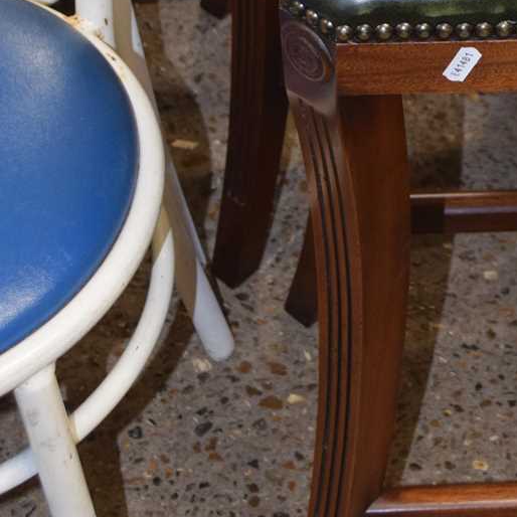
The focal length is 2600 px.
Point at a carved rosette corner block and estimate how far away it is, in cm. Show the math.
Location: (307, 63)
Edges: (287, 15), (325, 112)
Size in the image = sqrt((325 - 287)^2 + (112 - 15)^2) = 104 px
Actual size ≈ 6.9 cm
Depth = focal length * actual size / size in the image = 2600 * 6.9 / 104 = 172.5 cm
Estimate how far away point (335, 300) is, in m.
1.90
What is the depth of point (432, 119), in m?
2.68
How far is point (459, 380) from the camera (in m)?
2.39
